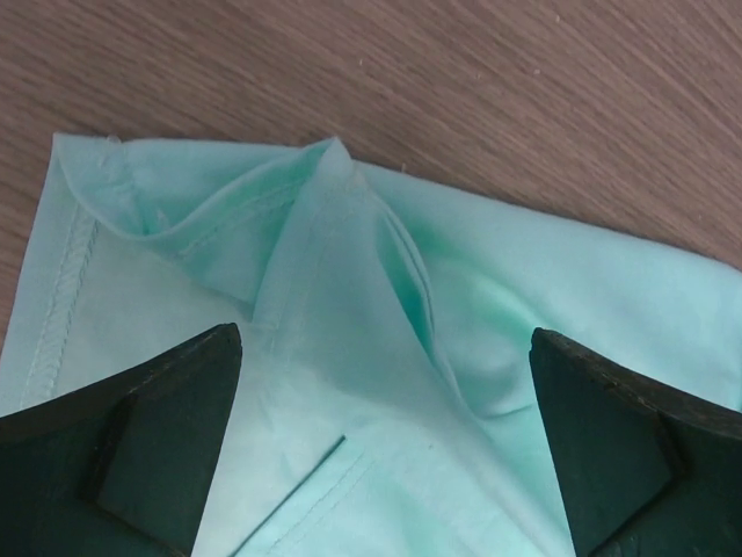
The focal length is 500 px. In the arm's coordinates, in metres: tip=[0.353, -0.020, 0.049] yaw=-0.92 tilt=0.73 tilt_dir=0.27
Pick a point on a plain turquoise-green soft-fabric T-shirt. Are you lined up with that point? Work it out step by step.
Plain turquoise-green soft-fabric T-shirt: pixel (387, 279)
Where the gripper would land if it went straight down: (365, 324)
Offset right in the picture ~ 0.007 m
Offset up in the picture ~ 0.015 m
Picture right, in the arm's axes = (cos(yaw), sin(yaw)) = (cos(-0.92), sin(-0.92)) = (0.606, -0.796)
Picture up, in the arm's axes = (-sin(yaw), cos(yaw)) = (0.796, 0.606)
Move = offset right * picture right + offset up * picture up = 0.007 * (0.606, -0.796) + 0.015 * (0.796, 0.606) = (0.016, 0.004) m
New position = tip + move = (0.353, -0.020) + (0.016, 0.004) = (0.369, -0.016) m
Distance to move = sqrt(0.016**2 + 0.004**2) = 0.016 m
Lined up (within 0.02 m)? 0.016 < 0.02, so yes
